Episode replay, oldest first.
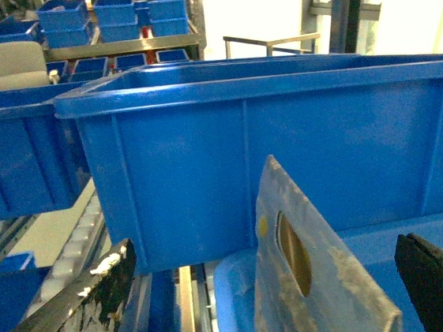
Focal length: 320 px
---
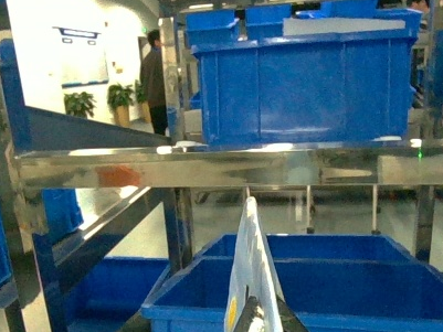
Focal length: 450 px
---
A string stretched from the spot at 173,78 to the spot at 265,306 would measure 111.0cm.
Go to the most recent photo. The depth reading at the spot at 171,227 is 130.4cm.
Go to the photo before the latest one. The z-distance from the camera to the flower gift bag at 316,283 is 10.3cm.
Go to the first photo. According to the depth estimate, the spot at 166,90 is 24.0cm from the camera.
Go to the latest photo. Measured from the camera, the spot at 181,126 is 118.7cm away.
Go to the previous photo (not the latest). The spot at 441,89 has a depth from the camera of 27.8cm.
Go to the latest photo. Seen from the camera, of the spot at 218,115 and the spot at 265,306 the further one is the spot at 218,115.
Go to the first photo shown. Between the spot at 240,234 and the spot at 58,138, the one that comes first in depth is the spot at 240,234.
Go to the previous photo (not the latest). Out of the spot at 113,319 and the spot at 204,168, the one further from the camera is the spot at 204,168.
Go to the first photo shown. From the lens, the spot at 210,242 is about 29.7cm away.
